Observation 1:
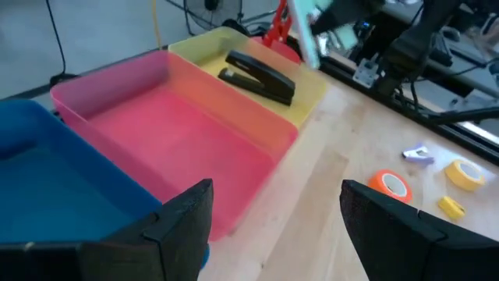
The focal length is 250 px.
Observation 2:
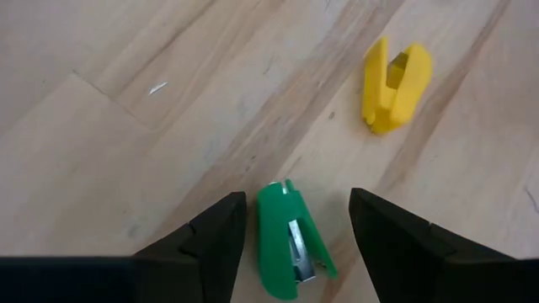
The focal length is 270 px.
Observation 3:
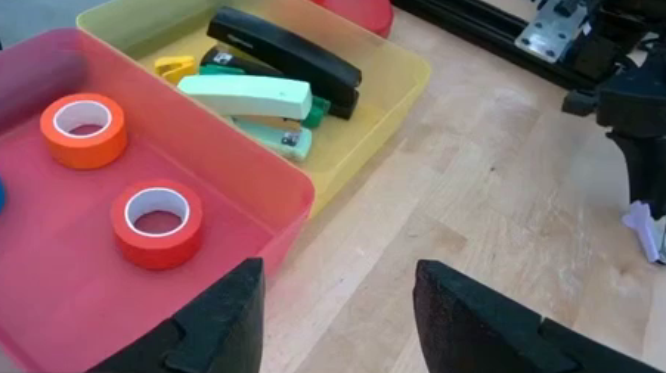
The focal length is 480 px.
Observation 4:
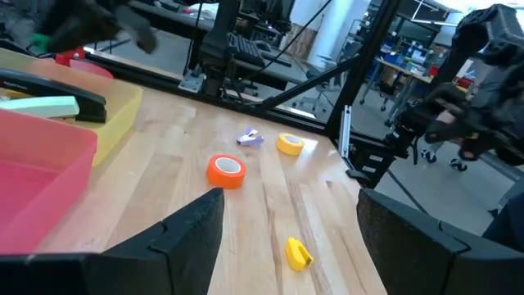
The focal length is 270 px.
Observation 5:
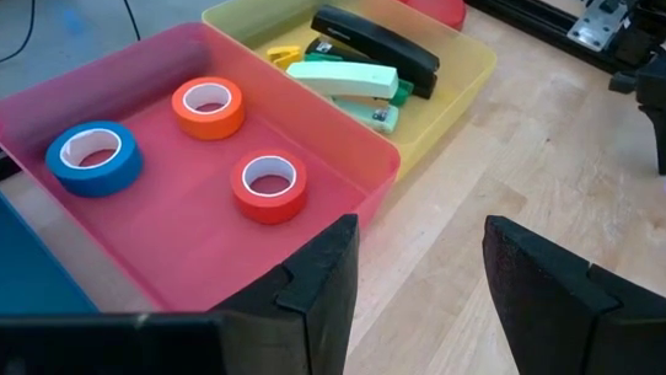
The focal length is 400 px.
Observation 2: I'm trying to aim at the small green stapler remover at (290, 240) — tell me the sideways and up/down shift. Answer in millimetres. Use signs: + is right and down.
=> [-4, +6]
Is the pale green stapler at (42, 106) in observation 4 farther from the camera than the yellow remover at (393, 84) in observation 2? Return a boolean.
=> True
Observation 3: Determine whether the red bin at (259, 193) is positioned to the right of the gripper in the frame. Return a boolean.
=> False
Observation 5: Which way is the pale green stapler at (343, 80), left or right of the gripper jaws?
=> left
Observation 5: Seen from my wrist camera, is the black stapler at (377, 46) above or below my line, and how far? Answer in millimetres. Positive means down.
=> -23
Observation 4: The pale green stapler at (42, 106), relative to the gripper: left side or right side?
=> left
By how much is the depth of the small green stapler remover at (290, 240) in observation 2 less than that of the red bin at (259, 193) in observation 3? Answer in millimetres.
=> 252
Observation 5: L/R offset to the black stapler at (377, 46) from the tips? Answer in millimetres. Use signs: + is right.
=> -16
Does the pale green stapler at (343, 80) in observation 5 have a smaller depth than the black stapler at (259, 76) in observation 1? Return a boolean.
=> True
